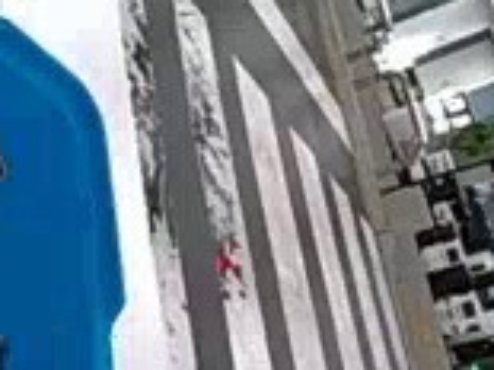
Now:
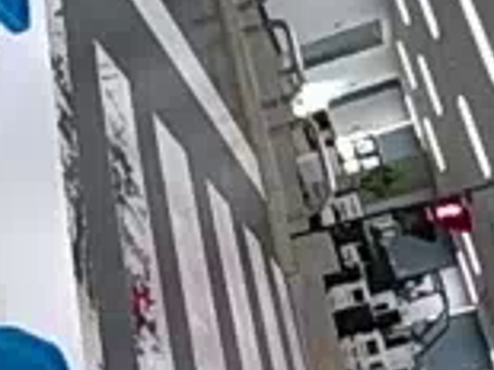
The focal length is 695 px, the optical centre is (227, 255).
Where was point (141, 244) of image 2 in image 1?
[224, 184]
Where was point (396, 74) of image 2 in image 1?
[488, 25]
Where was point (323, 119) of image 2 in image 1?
[410, 75]
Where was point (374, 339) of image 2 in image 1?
[470, 301]
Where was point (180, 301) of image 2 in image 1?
[266, 250]
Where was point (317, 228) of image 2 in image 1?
[407, 183]
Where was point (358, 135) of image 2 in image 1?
[447, 93]
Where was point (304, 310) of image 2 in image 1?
[396, 270]
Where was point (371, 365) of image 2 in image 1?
[467, 328]
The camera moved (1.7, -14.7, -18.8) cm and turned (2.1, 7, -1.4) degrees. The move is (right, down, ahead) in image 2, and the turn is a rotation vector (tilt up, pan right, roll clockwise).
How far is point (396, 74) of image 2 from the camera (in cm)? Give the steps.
Same point in image 1: (488, 25)
Lens distortion: small
Corrected for the turn = (488, 25) rotated by (-2.1, -7, 1.4) degrees = (398, 66)
Shift in y = 66 − 74 = -8 px, too small to triangulate
Depth by eye ≈ 790.3 cm
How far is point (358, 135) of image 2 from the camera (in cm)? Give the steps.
Same point in image 1: (447, 93)
Lens distortion: small
Corrected for the turn = (447, 93) rotated by (-2.1, -7, 1.4) degrees = (359, 128)
Shift in y = 128 − 135 = -7 px, too small to triangulate
Depth by eye ≈ 806.4 cm
